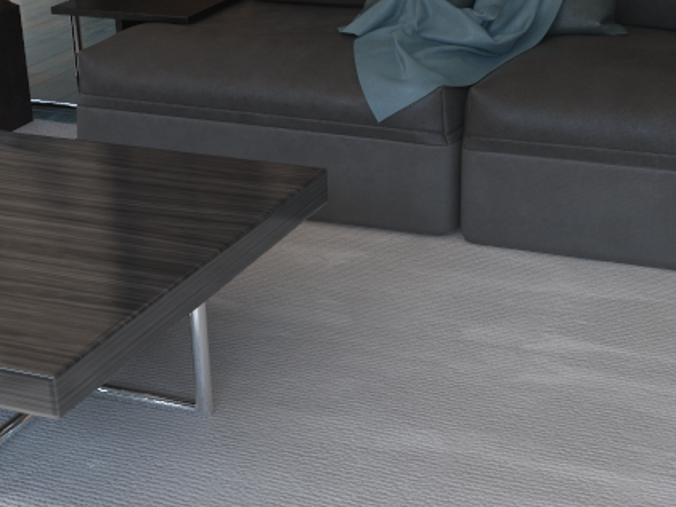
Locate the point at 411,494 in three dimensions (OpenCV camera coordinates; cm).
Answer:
(11, 38, 222)

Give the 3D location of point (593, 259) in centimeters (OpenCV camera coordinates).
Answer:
(54, 1, 302)

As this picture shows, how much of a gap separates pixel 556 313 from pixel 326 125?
724 millimetres

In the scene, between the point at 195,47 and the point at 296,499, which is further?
the point at 195,47

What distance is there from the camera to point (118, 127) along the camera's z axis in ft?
11.2

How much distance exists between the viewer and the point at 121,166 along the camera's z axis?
275 centimetres

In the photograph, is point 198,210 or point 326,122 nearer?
point 198,210

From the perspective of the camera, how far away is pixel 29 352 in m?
2.02

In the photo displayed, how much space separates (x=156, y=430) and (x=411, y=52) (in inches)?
47.0

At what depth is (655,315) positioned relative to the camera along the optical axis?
2.77m

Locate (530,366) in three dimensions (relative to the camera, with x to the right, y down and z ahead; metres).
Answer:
(0.35, 0.21, 2.59)

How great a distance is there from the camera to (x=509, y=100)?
300 centimetres

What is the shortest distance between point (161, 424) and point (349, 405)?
0.32m

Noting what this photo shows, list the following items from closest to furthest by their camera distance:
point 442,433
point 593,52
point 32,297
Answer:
point 32,297 → point 442,433 → point 593,52

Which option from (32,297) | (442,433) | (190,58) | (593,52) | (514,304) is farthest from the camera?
(190,58)

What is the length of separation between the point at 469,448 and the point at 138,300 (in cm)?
60

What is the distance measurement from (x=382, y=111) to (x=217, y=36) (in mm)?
528

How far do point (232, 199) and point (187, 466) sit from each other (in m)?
0.51

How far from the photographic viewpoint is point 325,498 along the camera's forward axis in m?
2.21

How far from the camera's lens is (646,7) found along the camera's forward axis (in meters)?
3.36

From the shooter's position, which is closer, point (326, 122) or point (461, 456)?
point (461, 456)

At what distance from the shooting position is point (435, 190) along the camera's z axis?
3134mm

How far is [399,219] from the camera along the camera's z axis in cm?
319
